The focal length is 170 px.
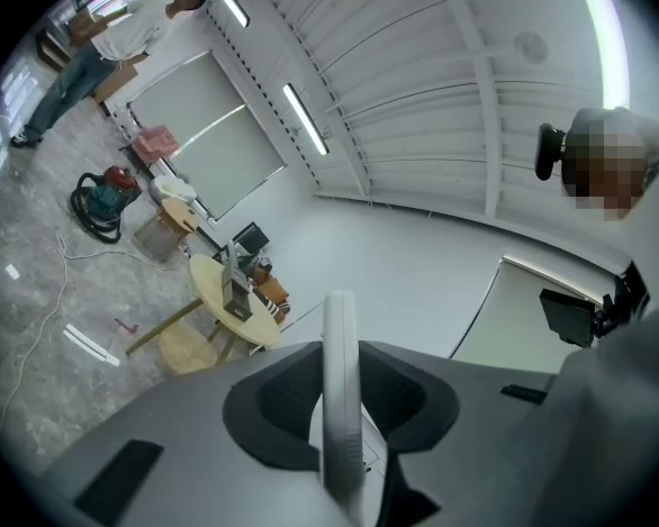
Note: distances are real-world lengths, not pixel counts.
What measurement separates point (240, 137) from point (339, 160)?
7.676 ft

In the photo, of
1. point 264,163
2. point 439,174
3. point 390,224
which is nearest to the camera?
point 439,174

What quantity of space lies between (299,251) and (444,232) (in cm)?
223.4

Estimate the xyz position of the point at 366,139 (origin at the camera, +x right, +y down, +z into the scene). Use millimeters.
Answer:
(508, -1781, 2072)

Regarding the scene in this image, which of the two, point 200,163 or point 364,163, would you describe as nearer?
point 364,163

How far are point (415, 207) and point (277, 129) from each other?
3.528 metres

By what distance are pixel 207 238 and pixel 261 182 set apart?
1.790 metres

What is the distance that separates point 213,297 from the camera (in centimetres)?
58.2

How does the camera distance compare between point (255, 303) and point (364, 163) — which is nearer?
point (255, 303)

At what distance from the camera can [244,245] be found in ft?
10.597

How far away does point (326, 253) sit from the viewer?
2.526 metres

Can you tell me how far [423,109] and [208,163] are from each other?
156.90 inches

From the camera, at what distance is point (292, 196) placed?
4.076 m

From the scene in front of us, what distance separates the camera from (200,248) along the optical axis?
2720 mm

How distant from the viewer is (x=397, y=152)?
1853mm

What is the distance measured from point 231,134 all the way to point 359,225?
3.451m

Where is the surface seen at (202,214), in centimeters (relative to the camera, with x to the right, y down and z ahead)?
(-273.2, -104.7, 313.1)

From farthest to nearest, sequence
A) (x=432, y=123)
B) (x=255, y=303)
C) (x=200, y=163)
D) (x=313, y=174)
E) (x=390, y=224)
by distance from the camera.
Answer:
(x=313, y=174) > (x=200, y=163) > (x=390, y=224) > (x=432, y=123) > (x=255, y=303)

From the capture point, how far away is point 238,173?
131.61 inches

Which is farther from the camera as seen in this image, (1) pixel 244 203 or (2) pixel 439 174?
(1) pixel 244 203

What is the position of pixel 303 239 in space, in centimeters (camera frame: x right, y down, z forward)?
(-49.7, -44.1, 313.9)

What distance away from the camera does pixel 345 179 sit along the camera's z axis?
317.7cm

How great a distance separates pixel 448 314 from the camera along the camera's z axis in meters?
1.219
